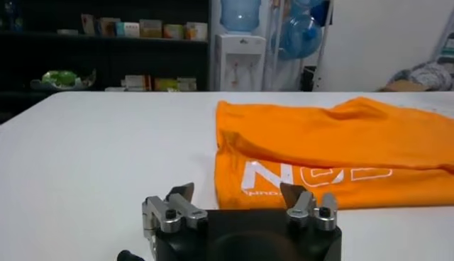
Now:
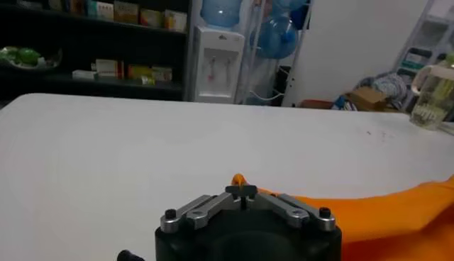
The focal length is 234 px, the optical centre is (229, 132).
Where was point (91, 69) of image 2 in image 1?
[121, 85]
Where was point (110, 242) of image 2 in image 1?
[131, 208]
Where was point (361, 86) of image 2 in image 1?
[396, 80]
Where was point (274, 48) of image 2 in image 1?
[297, 47]
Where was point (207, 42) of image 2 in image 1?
[229, 48]
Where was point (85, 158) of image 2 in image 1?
[109, 138]
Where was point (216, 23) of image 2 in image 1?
[236, 28]
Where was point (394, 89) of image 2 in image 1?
[436, 79]
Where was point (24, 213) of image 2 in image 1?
[47, 182]
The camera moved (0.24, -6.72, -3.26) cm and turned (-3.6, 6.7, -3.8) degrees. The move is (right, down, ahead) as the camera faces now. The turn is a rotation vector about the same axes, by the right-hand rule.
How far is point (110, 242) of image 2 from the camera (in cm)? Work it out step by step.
Same point in image 1: (131, 208)
Lens distortion: small
Without the rotation = (131, 208) rotated by (3.6, -6.7, 3.8) degrees = (95, 188)
Parallax in y = 188 - 242 = -54 px
Pixels from centre = 188 - 132 = 56 px
Depth = (focal length * move down - pixels from centre * move ahead) / parallax = (234 * (-6.72) - 56 * (-3.26)) / (-54) = (-1572.48 - (-182.56)) / (-54) = -1389.92 / (-54) = 25.7 cm
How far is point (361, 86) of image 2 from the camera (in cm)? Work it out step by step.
Same point in image 1: (396, 80)
Lens distortion: small
Without the rotation = (396, 80) rotated by (3.6, -6.7, 3.8) degrees = (363, 78)
Parallax in y = 78 - 86 = -8 px, too small to triangulate
Estimated depth ≈ 236.5 cm
